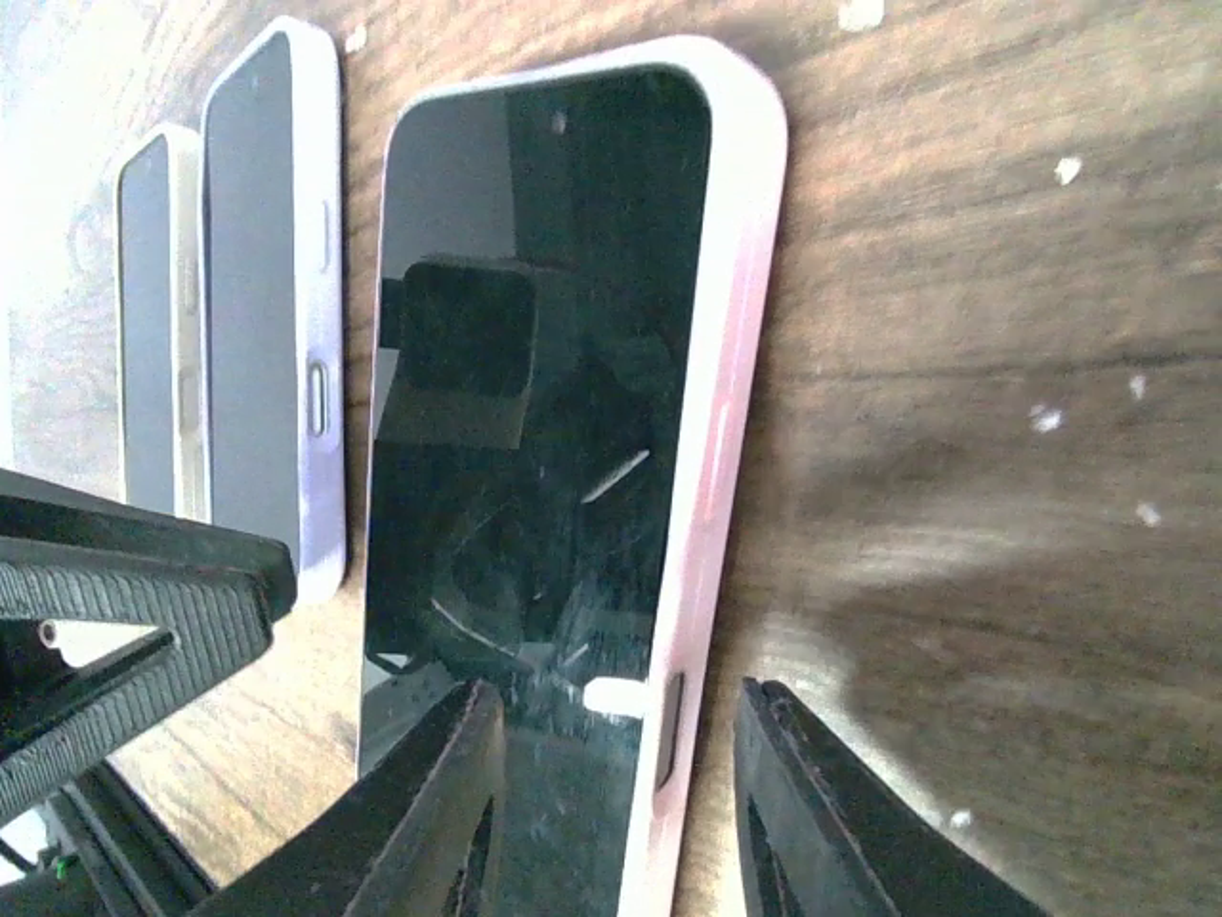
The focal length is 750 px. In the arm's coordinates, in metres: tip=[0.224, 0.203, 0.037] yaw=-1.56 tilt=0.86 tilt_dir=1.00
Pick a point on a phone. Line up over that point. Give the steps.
Phone: pixel (579, 211)
Going straight down, the gripper lands at: (689, 701)
Error right in the image ~ -0.015 m
Error up in the image ~ 0.071 m
Image right, in the arm's axes = (cos(yaw), sin(yaw)) = (cos(-1.56), sin(-1.56)) = (0.011, -1.000)
Image up, in the arm's axes = (-sin(yaw), cos(yaw)) = (1.000, 0.011)
Move = error right * image right + error up * image up = -0.015 * (0.011, -1.000) + 0.071 * (1.000, 0.011) = (0.071, 0.016) m
Target = tip + move = (0.224, 0.203) + (0.071, 0.016) = (0.295, 0.219) m
Distance to move = sqrt(0.071**2 + 0.016**2) = 0.073 m
Already lined up (within 0.02 m)? 0.073 >= 0.02, so no
